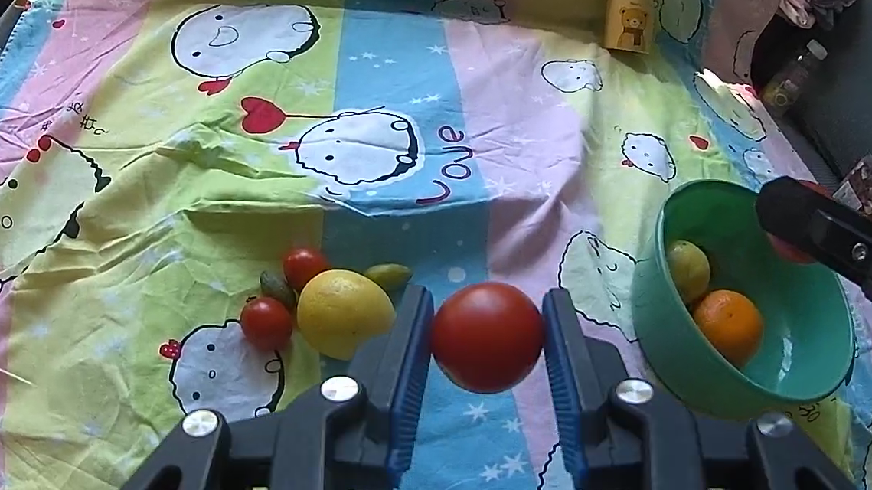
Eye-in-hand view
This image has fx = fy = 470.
The green bowl at (804, 358) and the red tomato at (484, 331) sit about 363 mm from each other.
Looking at the red tomato at (484, 331) and the cartoon-print cloth at (272, 40), the camera sits closer to the red tomato.
Along the camera's viewing axis, the yellow-green fruit at (344, 310) is 239 mm out.
